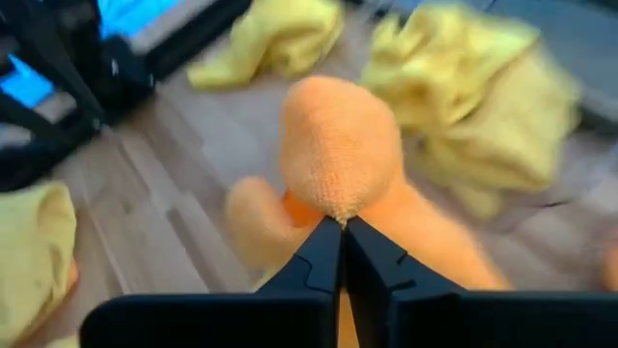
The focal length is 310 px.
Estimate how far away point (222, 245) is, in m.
0.371
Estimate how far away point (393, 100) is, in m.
0.318
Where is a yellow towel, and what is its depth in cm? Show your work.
Pixel: (464, 75)
Edge pixels: (421, 134), (542, 49)
Apparent size = √((542 - 421)² + (134 - 49)²) = 148 px
True size ≈ 13.4 cm
Distance from the camera = focal length · true size / apparent size = 310 · 13.4 / 148 = 28.1 cm
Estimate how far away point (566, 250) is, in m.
0.283
